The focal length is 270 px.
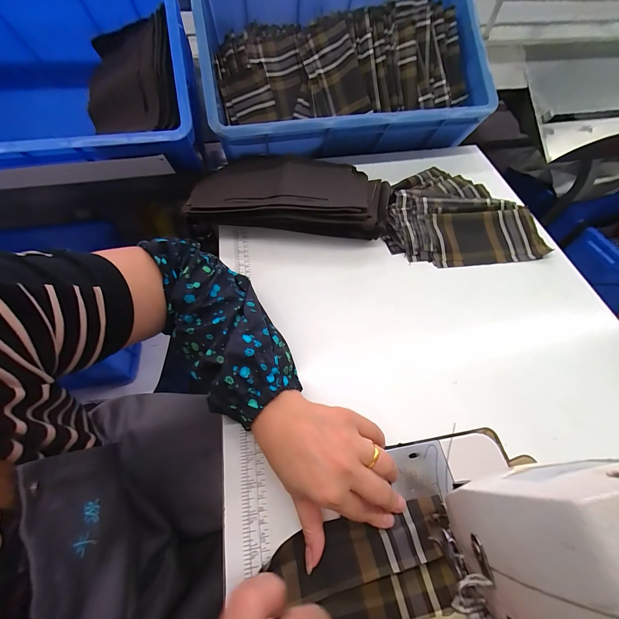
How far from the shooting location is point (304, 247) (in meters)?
0.432

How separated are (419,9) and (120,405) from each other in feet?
2.864

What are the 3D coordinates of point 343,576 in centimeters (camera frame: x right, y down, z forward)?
(2.9, 22.9, 23.5)

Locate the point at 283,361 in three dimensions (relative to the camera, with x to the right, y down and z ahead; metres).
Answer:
(-0.028, 0.054, 0.285)

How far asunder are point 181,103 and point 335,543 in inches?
24.91

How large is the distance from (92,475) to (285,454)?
17.3 cm

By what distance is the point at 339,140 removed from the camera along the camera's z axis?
52.2 cm

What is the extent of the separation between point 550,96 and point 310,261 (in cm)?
94.1

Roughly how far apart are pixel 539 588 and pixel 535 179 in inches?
53.11

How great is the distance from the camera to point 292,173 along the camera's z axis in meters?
0.459

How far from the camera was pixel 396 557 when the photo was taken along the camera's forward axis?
242mm

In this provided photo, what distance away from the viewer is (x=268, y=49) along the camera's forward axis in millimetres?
538

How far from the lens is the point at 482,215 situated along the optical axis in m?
0.440

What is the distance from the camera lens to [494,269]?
42.0 cm

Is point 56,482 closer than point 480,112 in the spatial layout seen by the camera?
Yes

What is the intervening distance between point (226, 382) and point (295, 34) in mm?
670

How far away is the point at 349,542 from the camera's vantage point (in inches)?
9.94

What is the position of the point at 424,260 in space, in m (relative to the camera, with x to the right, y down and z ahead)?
(0.176, -0.075, 0.421)

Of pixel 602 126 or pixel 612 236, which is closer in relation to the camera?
pixel 602 126

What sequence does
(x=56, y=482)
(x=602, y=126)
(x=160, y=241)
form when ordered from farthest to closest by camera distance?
(x=602, y=126) → (x=160, y=241) → (x=56, y=482)

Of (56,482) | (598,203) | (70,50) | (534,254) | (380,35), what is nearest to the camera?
(56,482)

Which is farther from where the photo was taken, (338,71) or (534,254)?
(338,71)

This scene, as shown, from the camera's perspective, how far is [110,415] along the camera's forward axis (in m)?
0.424
